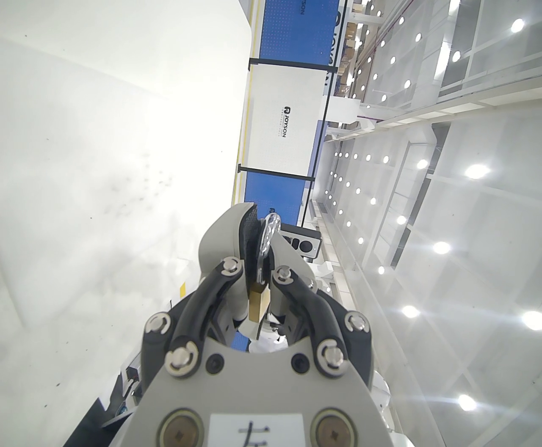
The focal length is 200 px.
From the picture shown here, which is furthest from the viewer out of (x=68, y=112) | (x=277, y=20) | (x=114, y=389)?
(x=277, y=20)

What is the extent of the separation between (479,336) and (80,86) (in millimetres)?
7880

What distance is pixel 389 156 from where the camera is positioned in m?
9.09

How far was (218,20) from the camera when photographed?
0.33 m

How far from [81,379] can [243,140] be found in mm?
3108

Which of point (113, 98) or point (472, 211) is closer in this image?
point (113, 98)

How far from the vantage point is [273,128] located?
2.82 metres

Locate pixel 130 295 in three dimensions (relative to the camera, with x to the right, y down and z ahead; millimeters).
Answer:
(-184, 99, 271)

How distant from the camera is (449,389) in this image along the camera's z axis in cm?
506.3

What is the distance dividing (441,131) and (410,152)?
1285mm

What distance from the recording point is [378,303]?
810.2 cm

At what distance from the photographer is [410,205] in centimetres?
776.3

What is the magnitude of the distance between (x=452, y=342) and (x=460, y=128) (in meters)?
6.67

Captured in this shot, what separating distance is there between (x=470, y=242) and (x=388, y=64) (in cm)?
883.3

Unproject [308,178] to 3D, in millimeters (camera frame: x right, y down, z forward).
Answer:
(646, -651, 2955)

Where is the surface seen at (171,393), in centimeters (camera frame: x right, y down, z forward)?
(-3.4, 6.3, 7.2)

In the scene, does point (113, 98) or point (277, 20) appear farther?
point (277, 20)

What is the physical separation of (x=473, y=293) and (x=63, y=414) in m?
7.79

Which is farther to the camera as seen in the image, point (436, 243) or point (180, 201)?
point (436, 243)

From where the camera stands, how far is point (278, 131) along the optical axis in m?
2.82

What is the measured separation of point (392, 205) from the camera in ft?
28.18

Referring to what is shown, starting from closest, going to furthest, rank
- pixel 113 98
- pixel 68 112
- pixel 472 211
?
pixel 68 112
pixel 113 98
pixel 472 211

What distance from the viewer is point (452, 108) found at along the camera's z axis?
5820 mm
